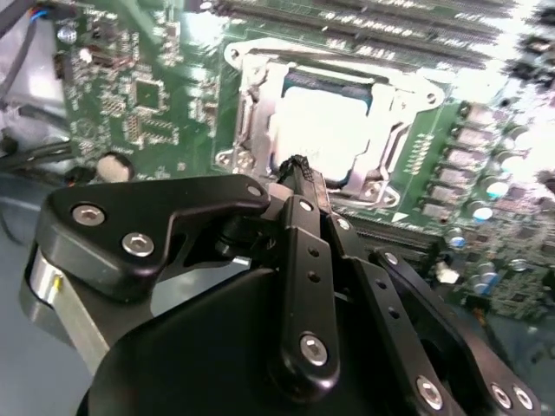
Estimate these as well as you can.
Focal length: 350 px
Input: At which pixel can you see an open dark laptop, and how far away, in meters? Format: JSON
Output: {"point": null, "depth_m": null}
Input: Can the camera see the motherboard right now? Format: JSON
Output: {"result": true}
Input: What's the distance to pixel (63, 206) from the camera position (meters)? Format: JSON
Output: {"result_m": 0.071}
